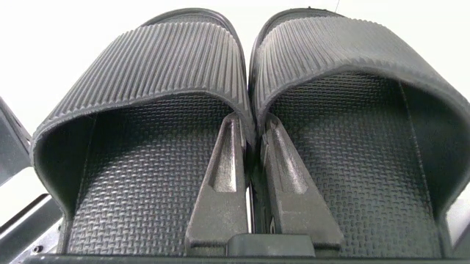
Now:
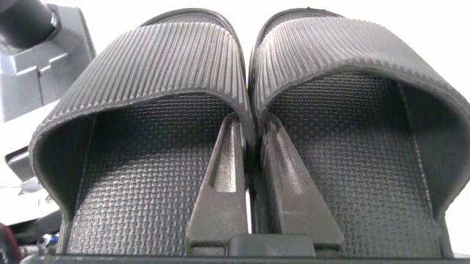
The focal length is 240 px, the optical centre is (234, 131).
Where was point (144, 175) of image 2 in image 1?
moved
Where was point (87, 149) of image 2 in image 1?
on the gripper
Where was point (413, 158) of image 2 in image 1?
moved
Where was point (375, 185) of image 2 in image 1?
moved
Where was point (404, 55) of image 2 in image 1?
on the gripper
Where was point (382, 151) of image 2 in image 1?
moved
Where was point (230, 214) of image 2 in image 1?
on the gripper
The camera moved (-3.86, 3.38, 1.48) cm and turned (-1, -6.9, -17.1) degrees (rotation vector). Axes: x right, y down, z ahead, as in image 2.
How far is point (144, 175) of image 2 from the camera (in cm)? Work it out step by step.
In image 1: it moved, so can't triangulate
Depth by eye ≈ 11.0 cm
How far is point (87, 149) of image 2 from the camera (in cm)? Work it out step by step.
In image 1: it moves with the camera, so can't triangulate
Depth by eye ≈ 11.5 cm
